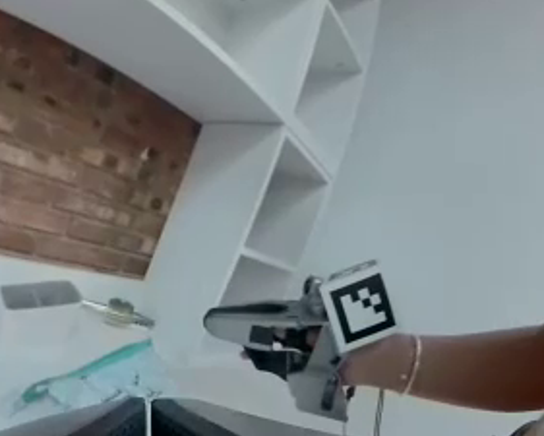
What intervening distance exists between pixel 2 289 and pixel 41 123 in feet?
1.140

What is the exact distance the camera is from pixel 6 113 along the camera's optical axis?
0.385 meters

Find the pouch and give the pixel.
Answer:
(91,382)

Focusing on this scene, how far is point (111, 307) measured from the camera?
1.654 ft

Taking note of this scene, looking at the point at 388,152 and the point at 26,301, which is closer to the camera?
the point at 26,301

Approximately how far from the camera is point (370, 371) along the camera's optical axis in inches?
11.54

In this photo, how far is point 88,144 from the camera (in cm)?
54.5

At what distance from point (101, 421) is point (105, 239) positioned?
666mm

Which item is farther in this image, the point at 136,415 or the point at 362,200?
the point at 362,200

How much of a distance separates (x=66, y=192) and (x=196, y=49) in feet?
1.321

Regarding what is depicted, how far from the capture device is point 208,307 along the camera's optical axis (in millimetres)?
552

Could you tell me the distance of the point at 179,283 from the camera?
601 mm

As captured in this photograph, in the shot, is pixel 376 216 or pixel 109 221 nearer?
pixel 109 221

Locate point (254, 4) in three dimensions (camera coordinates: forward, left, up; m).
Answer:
(0.681, 0.003, 0.523)

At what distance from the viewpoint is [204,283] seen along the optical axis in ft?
1.873

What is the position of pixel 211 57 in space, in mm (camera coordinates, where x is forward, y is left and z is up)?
(414, 72, 239)

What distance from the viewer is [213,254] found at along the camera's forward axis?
581 mm

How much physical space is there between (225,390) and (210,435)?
499 millimetres
